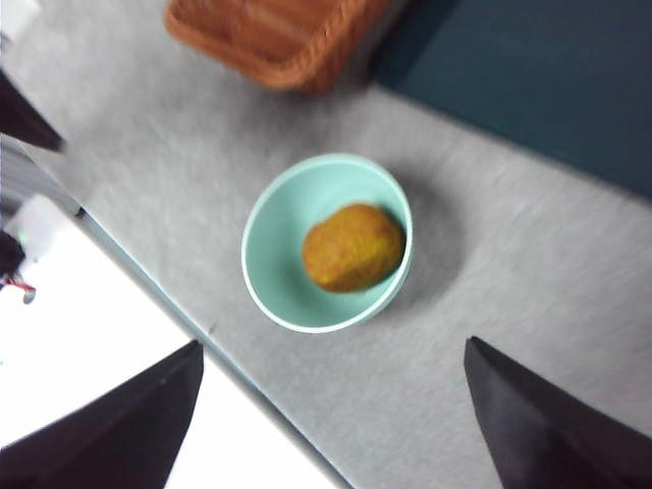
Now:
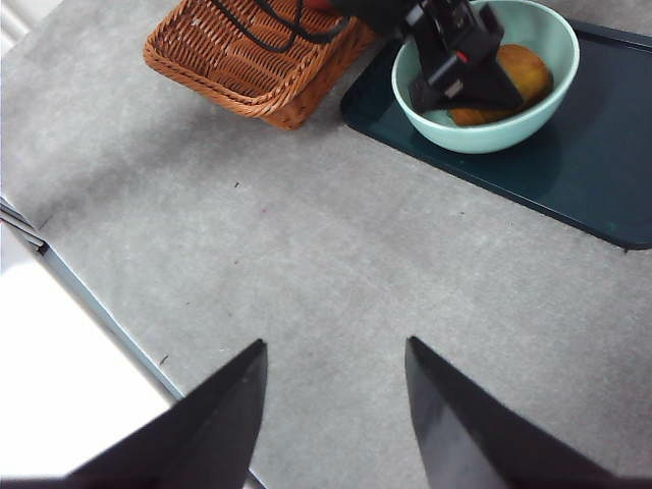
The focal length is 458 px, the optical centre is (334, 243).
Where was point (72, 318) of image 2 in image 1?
[125, 290]
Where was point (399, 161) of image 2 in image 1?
[431, 123]
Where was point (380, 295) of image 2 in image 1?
hidden
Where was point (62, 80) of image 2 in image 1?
[87, 51]
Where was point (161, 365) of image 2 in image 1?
[210, 332]
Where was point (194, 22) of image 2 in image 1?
out of view
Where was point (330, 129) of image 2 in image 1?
[358, 91]
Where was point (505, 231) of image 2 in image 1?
[543, 194]
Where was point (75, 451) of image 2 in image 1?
hidden
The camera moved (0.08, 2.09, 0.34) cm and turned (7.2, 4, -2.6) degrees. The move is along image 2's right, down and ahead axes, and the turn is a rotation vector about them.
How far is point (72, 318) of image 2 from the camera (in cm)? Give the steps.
Match in image 1: (125, 290)
Lens distortion: small
Corrected for the turn = (125, 290) rotated by (-7.2, -4, 2.6) degrees = (77, 341)
Disparity in y = 341 − 318 = 23 px
Pixels from centre = 341 − 243 = 98 px
Depth = (focal length × move down − pixels from centre × move ahead) ÷ disparity = (458 × 2.09 − 98 × 0.34) ÷ 23 = (957.22 − 33.32) ÷ 23 = 923.9 ÷ 23 = 40.2 cm
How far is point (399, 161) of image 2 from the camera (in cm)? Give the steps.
Match in image 1: (431, 123)
Lens distortion: small
Corrected for the turn = (431, 123) rotated by (-7.2, -4, 2.6) degrees = (400, 188)
Disparity in y = 188 − 161 = 27 px
Pixels from centre = 188 − 243 = -55 px
Depth = (focal length × move down − pixels from centre × move ahead) ÷ disparity = (458 × 2.09 − (-55) × 0.34) ÷ 27 = (957.22 − (-18.7)) ÷ 27 = 975.92 ÷ 27 = 36.1 cm
